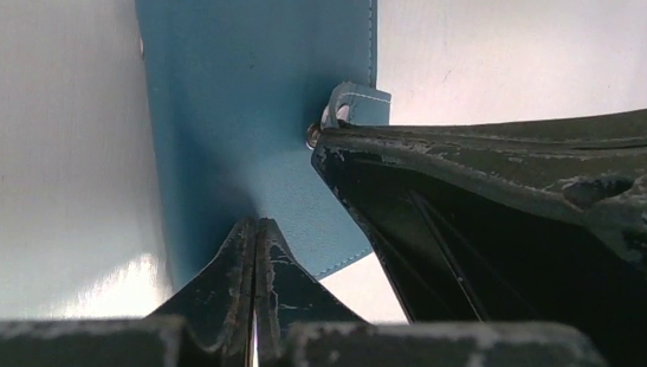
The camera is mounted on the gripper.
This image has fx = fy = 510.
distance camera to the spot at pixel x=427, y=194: 11.6cm
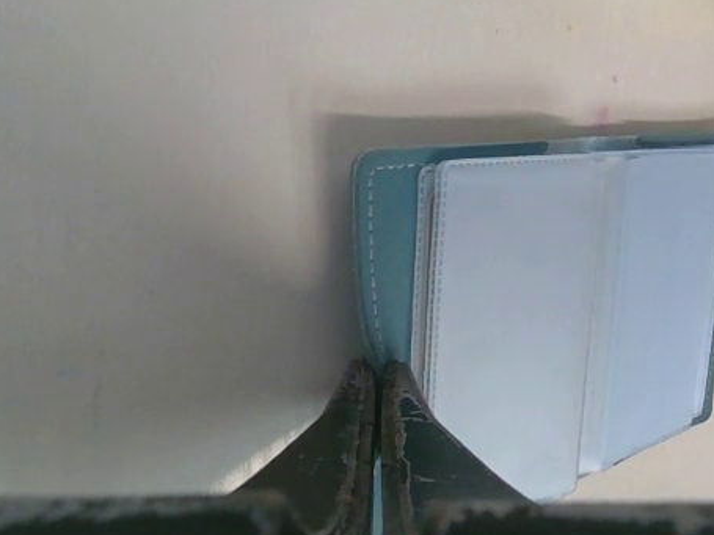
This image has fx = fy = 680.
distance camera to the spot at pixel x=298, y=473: 8.5cm
